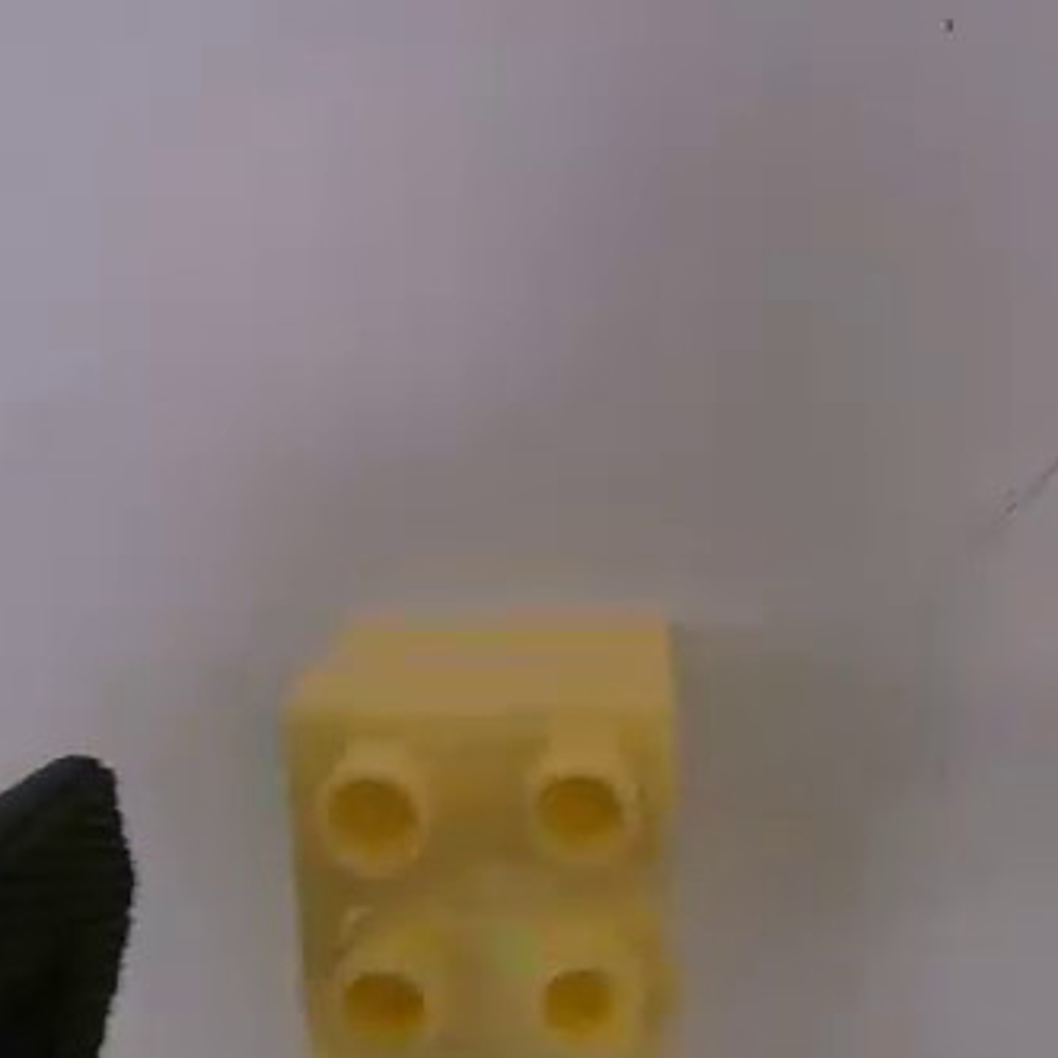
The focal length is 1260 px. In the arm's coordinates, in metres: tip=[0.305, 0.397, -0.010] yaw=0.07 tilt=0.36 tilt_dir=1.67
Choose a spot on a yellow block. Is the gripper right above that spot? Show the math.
Yellow block: pixel (489, 846)
Going straight down, the gripper lands at: (621, 823)
Error right in the image ≈ -0.010 m
Error up in the image ≈ 0.001 m
Image right, in the arm's axes = (cos(yaw), sin(yaw)) = (cos(0.07), sin(0.07)) = (0.998, 0.070)
Image up, in the arm's axes = (-sin(yaw), cos(yaw)) = (-0.070, 0.998)
Move = error right × image right + error up × image up = -0.010 × (0.998, 0.070) + 0.001 × (-0.070, 0.998) = (-0.010, 0.000) m
Target = tip + move = (0.305, 0.397) + (-0.010, 0.000) = (0.295, 0.397) m
Distance to move = √((-0.010)² + 0.000²) = 0.010 m
Lined up (within 0.02 m)? 0.010 < 0.02, so yes
